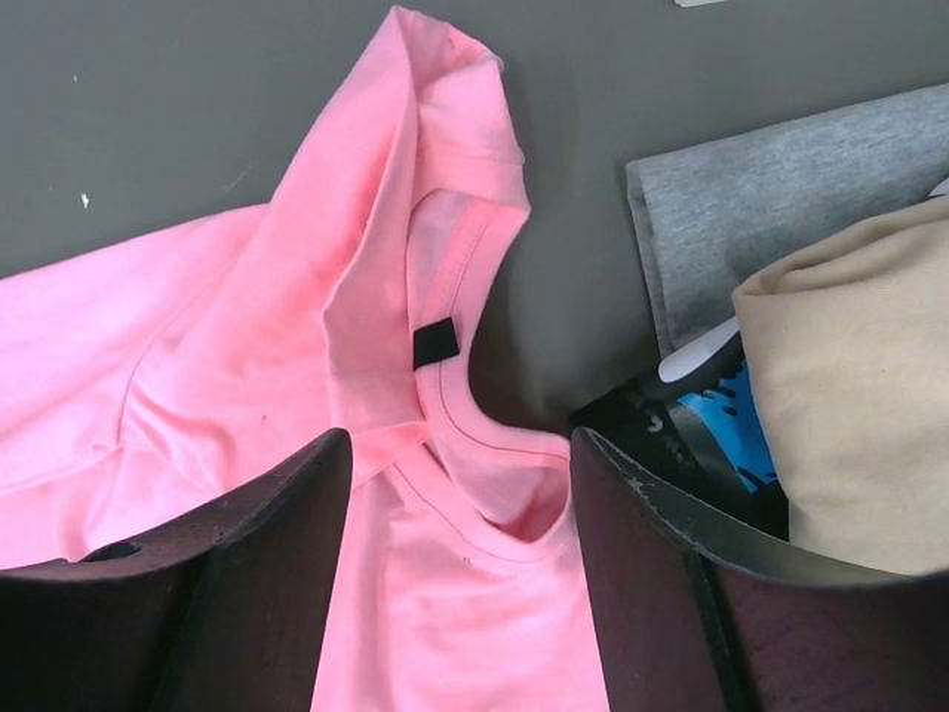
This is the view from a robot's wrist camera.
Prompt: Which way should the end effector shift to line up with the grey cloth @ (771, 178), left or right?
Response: It's right for the grey cloth @ (771, 178).

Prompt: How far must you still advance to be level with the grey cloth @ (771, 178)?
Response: Close to 10.2 centimeters.

